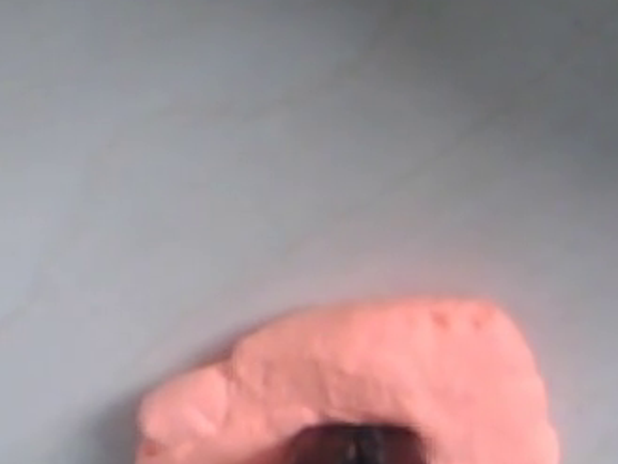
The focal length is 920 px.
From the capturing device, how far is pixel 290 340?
0.350 feet

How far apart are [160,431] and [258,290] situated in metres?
0.020

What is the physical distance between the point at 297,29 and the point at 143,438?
0.169ft

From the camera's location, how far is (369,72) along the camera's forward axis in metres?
0.099

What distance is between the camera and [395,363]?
105 mm

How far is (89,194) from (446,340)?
43mm

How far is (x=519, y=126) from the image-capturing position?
0.102 meters

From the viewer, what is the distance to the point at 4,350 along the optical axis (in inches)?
4.37

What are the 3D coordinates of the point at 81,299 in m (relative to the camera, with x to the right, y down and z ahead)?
(-0.026, 0.008, 0.109)

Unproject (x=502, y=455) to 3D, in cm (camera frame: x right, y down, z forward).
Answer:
(2.3, 2.7, 11.0)

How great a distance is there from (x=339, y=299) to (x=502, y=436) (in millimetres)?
26

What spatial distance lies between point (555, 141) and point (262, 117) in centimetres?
3.3

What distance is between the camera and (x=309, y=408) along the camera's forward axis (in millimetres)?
107

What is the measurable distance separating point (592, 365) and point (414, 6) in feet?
0.165

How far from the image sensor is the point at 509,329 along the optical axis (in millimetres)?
106

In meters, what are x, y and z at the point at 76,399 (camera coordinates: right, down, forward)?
(-0.028, 0.020, 0.114)

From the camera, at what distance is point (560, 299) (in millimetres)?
110

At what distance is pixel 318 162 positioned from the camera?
103 mm
